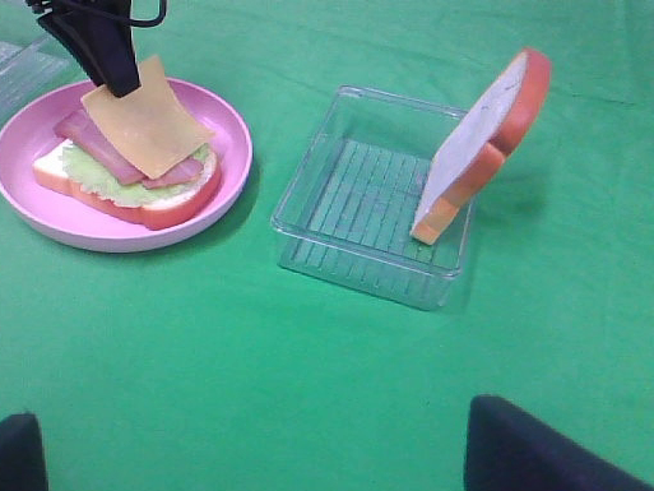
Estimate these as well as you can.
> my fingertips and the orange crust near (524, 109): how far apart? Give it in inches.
approximately 14.5 inches
